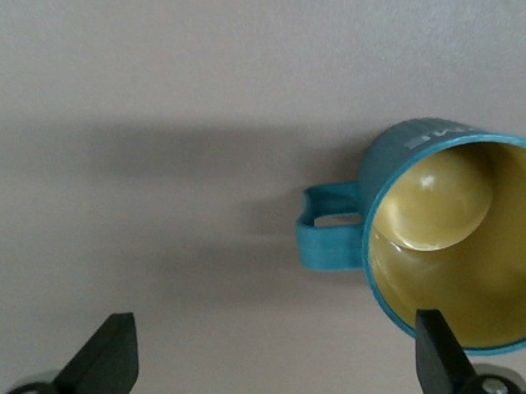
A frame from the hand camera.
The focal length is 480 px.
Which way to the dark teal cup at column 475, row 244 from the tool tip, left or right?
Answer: right
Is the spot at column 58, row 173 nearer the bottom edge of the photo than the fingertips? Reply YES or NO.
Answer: NO
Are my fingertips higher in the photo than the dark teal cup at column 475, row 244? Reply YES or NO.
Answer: NO
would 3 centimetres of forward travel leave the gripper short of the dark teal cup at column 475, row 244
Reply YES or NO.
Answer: YES
